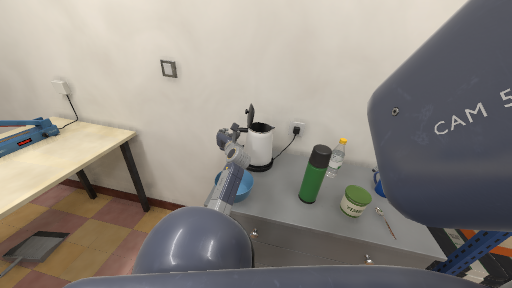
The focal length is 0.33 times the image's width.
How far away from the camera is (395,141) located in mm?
74

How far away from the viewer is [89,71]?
111.0 cm

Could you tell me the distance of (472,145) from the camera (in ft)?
0.161

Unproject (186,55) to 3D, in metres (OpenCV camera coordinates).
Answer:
(-0.360, -0.458, 0.949)

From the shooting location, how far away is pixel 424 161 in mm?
62

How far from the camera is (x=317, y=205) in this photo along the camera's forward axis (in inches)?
30.96

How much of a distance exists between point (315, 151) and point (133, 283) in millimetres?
629

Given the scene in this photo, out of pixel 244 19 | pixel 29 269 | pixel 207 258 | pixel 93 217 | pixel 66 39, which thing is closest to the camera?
pixel 207 258

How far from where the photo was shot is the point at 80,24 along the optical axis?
38.36 inches

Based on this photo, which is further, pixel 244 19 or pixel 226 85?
pixel 226 85

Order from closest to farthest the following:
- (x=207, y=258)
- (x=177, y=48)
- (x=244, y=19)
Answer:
(x=207, y=258) → (x=244, y=19) → (x=177, y=48)

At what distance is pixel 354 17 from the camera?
742mm

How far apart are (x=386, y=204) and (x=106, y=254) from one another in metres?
1.818

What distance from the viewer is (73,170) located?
2.995 ft

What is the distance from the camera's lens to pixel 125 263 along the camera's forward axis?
50.62 inches

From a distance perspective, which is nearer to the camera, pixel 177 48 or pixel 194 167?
pixel 177 48

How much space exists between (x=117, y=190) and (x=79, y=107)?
0.799 m

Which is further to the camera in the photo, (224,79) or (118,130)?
(118,130)

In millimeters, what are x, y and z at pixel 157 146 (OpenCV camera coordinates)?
(-708, 18, 1317)

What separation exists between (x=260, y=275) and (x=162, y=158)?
1426mm

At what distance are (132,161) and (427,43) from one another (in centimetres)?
162.8

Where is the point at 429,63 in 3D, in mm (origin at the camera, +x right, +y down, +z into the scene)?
(59, -27, 62)

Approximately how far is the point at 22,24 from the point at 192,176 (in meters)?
1.302
